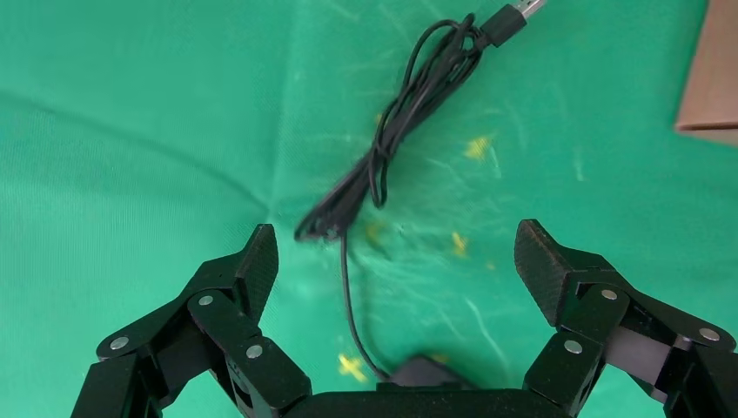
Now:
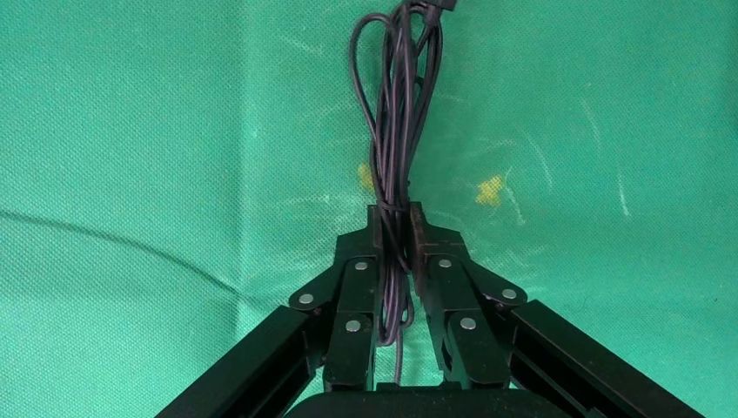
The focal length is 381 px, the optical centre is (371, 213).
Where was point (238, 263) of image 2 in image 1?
[271, 184]
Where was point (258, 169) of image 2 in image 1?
[296, 107]
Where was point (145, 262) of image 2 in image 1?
[195, 174]
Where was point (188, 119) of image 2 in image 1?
[245, 58]
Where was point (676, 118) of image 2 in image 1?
[624, 108]
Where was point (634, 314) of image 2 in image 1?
hidden
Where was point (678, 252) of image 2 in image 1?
[615, 216]
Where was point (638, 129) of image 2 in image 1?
[595, 113]
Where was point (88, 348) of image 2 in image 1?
[138, 242]
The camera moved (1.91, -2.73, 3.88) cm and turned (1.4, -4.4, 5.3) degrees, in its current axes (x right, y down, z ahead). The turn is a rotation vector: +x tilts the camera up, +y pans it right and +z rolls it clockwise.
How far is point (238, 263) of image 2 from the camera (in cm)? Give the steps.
Same point in image 1: (271, 184)
Lens distortion: small
Without the rotation = (271, 184) rotated by (-1.4, 4.4, -5.3) degrees = (300, 202)
Disparity in x = 300 - 238 = 62 px
Pixels from centre = 300 - 371 = -71 px
Depth = (focal length × move right - pixels from centre × move ahead) / disparity = (381 × 1.91 - (-71) × 3.88) / 62 = (727.71 - (-275.48)) / 62 = 1003.19 / 62 = 16.2 cm
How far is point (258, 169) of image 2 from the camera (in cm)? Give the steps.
Same point in image 1: (296, 107)
Lens distortion: small
Without the rotation = (296, 107) rotated by (-1.4, 4.4, -5.3) degrees = (318, 124)
Disparity in x = 318 - 258 = 60 px
Pixels from centre = 318 - 371 = -53 px
Depth = (focal length × move right - pixels from centre × move ahead) / disparity = (381 × 1.91 - (-53) × 3.88) / 60 = (727.71 - (-205.64)) / 60 = 933.35 / 60 = 15.6 cm
